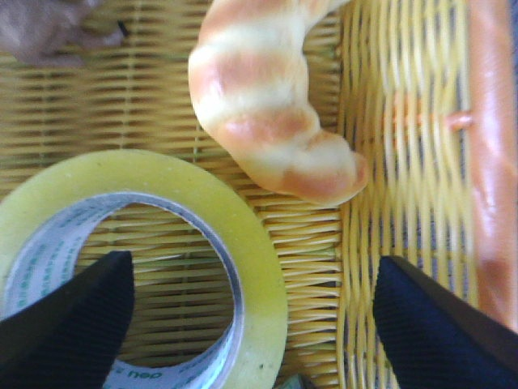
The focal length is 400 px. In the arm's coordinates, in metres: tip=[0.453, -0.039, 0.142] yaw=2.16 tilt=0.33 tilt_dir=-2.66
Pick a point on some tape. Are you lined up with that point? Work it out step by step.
Tape: at (49, 216)
Where the gripper would land: (263, 276)
Gap right in the picture: about -0.073 m
Gap up in the picture: about 0.022 m
Picture right, in the arm's axes = (cos(yaw), sin(yaw)) = (cos(2.16), sin(2.16)) = (-0.556, 0.831)
Picture up, in the arm's axes = (-sin(yaw), cos(yaw)) = (-0.831, -0.556)
Move = gap right * picture right + gap up * picture up = -0.073 * (-0.556, 0.831) + 0.022 * (-0.831, -0.556) = (0.022, -0.073) m
Target = tip + move = (0.453, -0.039) + (0.022, -0.073) = (0.475, -0.112) m
Distance to move = sqrt(0.022^2 + (-0.073)^2) = 0.076 m
Lined up (within 0.02 m)? 0.076 >= 0.02, so no
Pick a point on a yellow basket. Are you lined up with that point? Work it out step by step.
Yellow basket: at (389, 60)
Where the gripper would land: (263, 276)
Gap right in the picture: about 0.057 m
Gap up in the picture: about 0.081 m
Picture right, in the arm's axes = (cos(yaw), sin(yaw)) = (cos(2.16), sin(2.16)) = (-0.556, 0.831)
Picture up, in the arm's axes = (-sin(yaw), cos(yaw)) = (-0.831, -0.556)
Move = gap right * picture right + gap up * picture up = 0.057 * (-0.556, 0.831) + 0.081 * (-0.831, -0.556) = (-0.099, 0.002) m
Target = tip + move = (0.453, -0.039) + (-0.099, 0.002) = (0.354, -0.037) m
Distance to move = sqrt((-0.099)^2 + 0.002^2) = 0.099 m
Lined up (within 0.02 m)? 0.099 >= 0.02, so no
